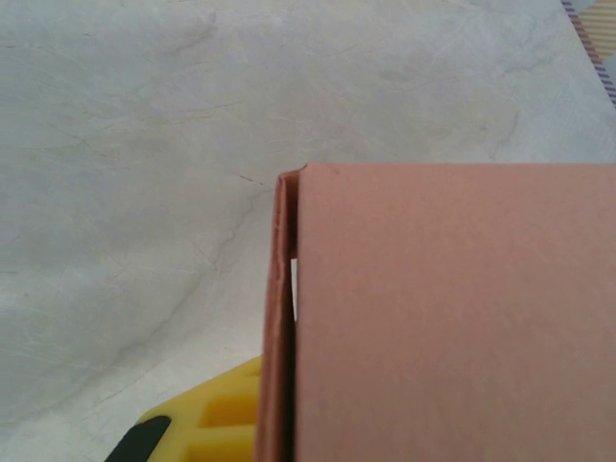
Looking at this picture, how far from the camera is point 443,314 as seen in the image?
2.16 inches

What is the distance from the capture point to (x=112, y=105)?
241 millimetres

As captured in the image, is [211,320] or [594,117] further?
[594,117]

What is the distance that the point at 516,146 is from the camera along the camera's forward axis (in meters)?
0.417

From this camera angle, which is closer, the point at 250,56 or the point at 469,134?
the point at 250,56

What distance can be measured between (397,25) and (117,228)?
34.0cm

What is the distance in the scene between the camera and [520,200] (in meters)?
0.064

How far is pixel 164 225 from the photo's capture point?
234 millimetres

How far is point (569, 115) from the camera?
19.18 inches

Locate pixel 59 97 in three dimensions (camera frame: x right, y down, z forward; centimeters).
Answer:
(-14.9, -8.2, 22.9)

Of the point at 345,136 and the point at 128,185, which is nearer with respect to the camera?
the point at 128,185

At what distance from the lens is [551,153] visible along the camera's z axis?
0.445m

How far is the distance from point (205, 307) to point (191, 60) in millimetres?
178

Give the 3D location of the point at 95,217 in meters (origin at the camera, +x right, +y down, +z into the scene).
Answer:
(-0.121, -0.009, 0.219)

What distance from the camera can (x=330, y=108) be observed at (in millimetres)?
318

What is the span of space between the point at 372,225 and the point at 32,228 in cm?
21.3

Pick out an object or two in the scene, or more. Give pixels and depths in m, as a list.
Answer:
- box (453, 317): 0.054 m

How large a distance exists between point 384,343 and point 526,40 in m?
0.592
